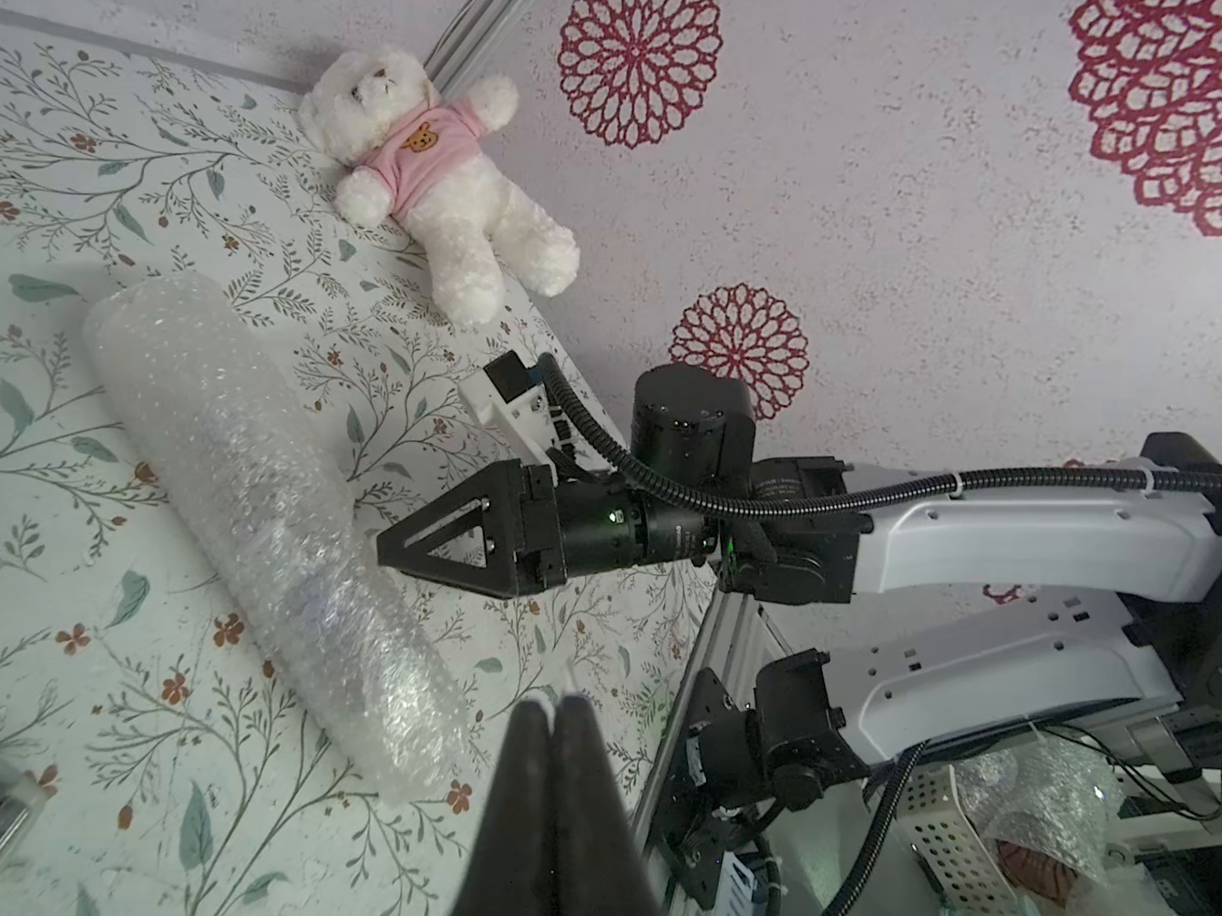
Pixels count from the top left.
Would the bubble wrap located at [216, 419] get closer to the centre if the camera's view shifted right? No
Is more or less of the bubble wrap located at [216, 419] found on the photo's right half than on its left half? Less
If an object at the centre and the white teddy bear were listed from right to left, would the white teddy bear be listed after or before the centre object? After
